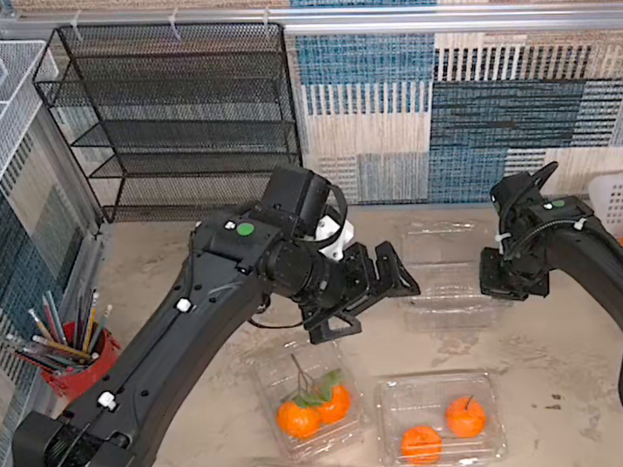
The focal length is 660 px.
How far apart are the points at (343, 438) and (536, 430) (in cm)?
28.0
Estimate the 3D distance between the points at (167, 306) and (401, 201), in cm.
77.8
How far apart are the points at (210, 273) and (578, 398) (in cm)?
63.9
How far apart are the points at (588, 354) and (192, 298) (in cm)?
69.3
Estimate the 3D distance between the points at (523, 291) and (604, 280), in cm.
24.1
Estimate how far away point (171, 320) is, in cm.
52.6
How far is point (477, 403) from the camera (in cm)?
93.3
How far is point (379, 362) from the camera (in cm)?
103.2
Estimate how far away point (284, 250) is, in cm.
59.4
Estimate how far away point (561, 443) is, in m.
0.944
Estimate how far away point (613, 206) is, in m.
1.158
